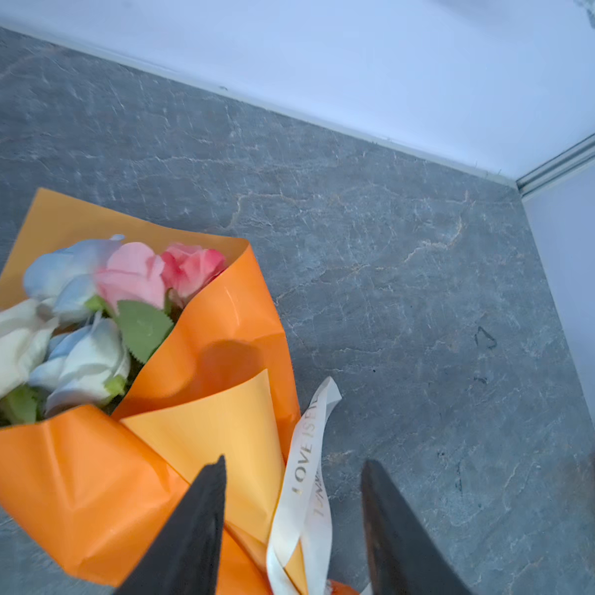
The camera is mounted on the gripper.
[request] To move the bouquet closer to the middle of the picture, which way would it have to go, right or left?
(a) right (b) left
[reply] (a) right
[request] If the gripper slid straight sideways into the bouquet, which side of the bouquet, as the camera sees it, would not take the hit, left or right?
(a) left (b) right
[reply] (a) left
